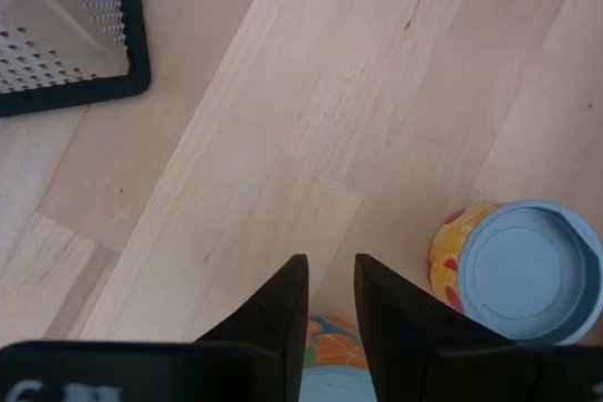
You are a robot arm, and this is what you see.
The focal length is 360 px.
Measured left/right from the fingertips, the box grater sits 4 in to the left.
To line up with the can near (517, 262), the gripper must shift right.
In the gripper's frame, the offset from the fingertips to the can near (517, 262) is 3 in to the right, 1 in down and 2 in forward.
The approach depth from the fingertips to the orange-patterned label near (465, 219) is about 2 in.
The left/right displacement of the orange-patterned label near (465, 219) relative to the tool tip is 3 in to the right.
